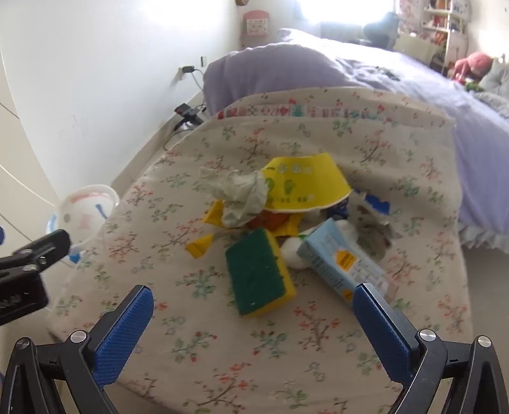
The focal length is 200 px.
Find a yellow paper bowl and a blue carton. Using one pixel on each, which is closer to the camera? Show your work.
Yellow paper bowl: at (301, 184), depth ≈ 25.0 cm
Blue carton: at (338, 260), depth ≈ 19.6 cm
Comparison: 19.6 < 25.0
Answer: blue carton
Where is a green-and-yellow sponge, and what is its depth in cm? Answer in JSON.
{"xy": [262, 283], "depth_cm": 19.5}
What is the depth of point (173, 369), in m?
0.172
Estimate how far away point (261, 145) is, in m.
0.337
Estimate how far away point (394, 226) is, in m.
0.269
